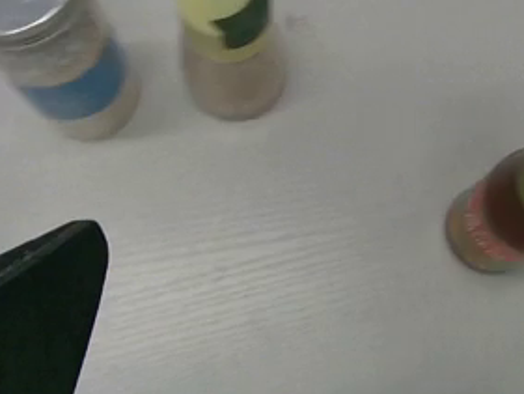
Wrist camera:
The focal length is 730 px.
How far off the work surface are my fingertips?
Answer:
10.9 inches.
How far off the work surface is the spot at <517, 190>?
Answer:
5.0 inches.
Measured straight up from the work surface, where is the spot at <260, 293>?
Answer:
0.0 inches.
